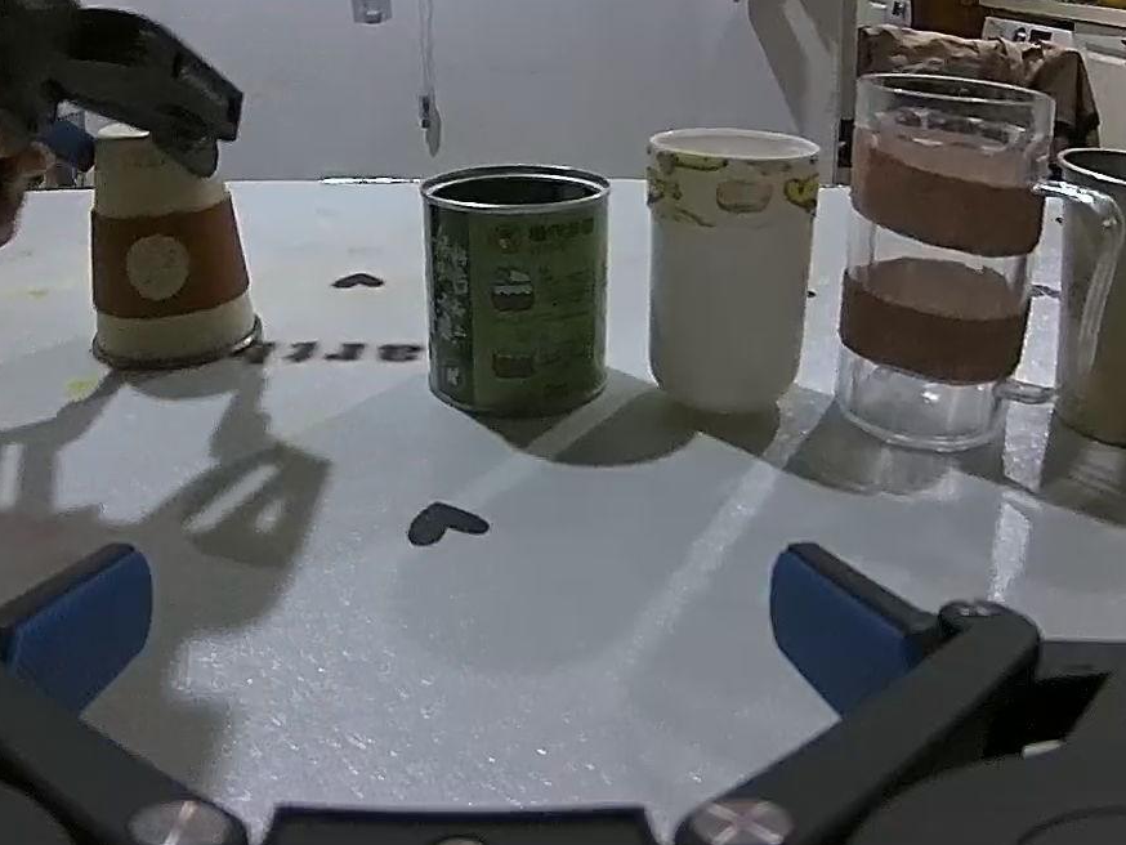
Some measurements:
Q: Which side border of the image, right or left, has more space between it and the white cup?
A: Left
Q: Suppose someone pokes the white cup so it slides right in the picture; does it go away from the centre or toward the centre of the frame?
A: Away from the centre
